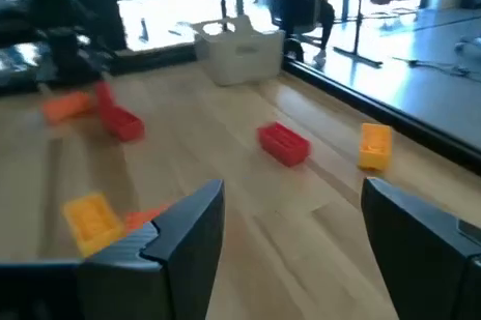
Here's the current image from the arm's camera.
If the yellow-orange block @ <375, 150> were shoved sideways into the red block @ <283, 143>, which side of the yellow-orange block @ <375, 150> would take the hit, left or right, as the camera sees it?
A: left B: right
A
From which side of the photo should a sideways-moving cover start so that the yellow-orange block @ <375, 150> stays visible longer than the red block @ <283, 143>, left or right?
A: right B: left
B
